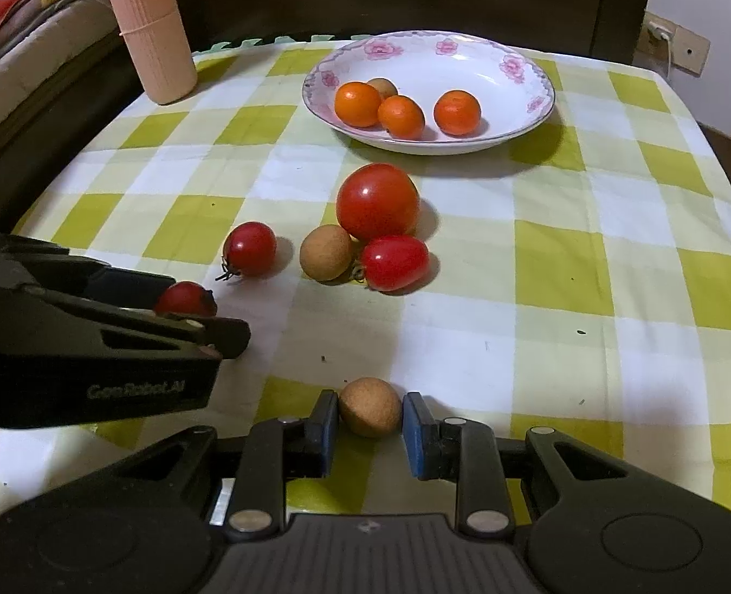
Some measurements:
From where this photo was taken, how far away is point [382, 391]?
14.2 centimetres, roughly.
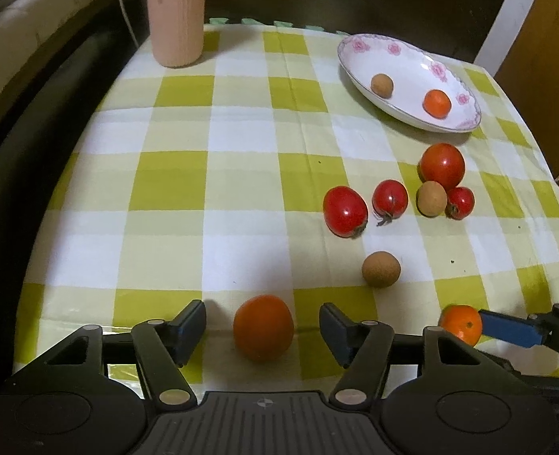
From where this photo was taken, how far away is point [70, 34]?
20.1 centimetres, roughly.
